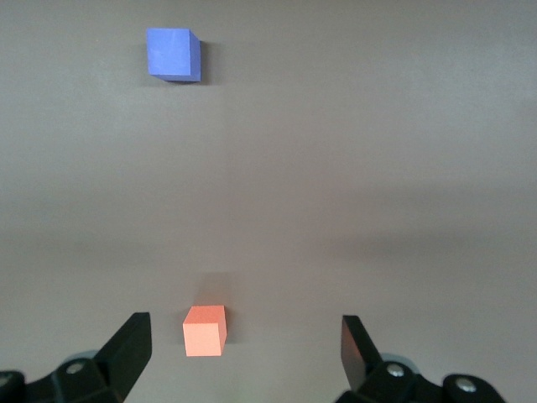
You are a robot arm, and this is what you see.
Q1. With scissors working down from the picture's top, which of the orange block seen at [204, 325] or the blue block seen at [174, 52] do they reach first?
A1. the blue block

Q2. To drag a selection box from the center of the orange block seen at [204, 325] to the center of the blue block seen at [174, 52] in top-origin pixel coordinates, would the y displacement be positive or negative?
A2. negative

